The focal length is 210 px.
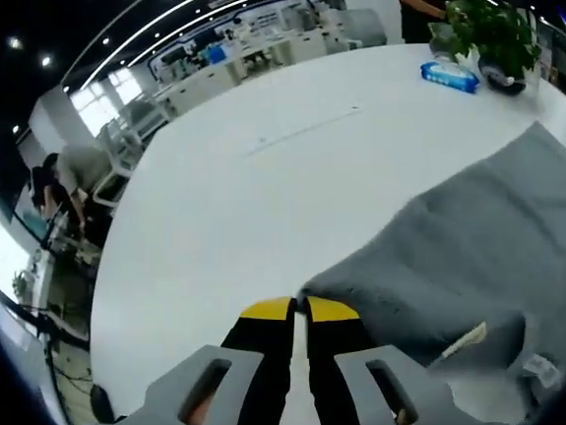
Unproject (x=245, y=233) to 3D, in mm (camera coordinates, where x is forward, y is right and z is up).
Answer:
(268, -48, -27)

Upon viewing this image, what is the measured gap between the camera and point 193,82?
6.215ft

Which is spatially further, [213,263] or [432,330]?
[213,263]

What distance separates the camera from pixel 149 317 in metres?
0.24

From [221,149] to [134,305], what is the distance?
1.191 feet

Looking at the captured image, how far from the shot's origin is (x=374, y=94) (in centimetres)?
38.8

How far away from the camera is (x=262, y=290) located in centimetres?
21.2

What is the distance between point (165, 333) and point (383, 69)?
31.95 inches

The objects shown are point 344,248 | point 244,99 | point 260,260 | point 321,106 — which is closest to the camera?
point 344,248

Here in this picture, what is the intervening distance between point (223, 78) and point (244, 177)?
2.28 m

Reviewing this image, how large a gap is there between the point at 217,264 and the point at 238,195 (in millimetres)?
114

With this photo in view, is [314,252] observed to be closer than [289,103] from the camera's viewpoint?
Yes

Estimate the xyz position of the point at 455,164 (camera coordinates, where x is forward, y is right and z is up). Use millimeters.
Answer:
(215, 240, 67)

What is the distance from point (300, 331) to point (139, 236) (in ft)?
1.23

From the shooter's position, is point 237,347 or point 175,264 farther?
point 175,264

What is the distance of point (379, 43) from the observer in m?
1.50

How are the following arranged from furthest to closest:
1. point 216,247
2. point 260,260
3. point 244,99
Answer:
point 244,99 > point 216,247 > point 260,260

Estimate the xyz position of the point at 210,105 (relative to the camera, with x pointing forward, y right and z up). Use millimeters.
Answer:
(732, -299, 428)

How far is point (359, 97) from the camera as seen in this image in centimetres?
39.5

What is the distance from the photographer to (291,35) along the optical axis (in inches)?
75.12

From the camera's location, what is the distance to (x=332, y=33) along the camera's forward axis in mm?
1944

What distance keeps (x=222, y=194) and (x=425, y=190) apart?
299 millimetres

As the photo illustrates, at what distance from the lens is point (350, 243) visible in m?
0.21
